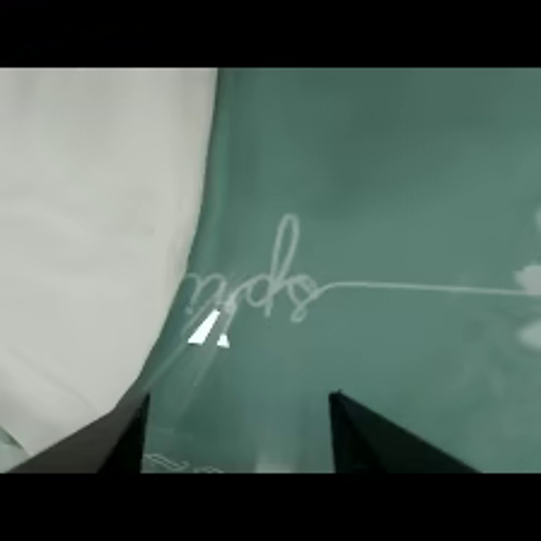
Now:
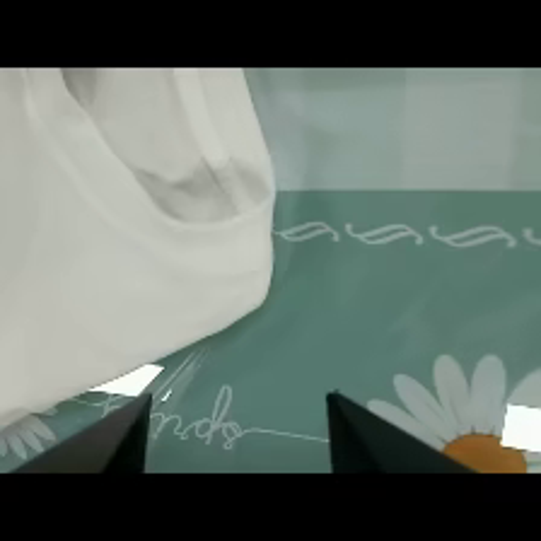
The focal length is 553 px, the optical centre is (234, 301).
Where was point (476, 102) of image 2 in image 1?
out of view
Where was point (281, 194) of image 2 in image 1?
out of view
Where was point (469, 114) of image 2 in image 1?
out of view
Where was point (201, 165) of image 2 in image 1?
out of view
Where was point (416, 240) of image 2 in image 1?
out of view
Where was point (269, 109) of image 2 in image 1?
out of view
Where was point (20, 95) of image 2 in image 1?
out of view
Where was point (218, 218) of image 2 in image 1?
out of view
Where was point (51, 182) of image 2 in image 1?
out of view
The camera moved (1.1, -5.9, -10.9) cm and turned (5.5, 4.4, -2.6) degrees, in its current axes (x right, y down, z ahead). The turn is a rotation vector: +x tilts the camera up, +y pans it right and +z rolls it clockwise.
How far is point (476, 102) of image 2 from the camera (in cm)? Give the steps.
In image 1: out of view, so can't triangulate
Estimated depth ≈ 21.0 cm
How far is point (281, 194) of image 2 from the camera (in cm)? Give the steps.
In image 1: out of view, so can't triangulate
Estimated depth ≈ 25.5 cm
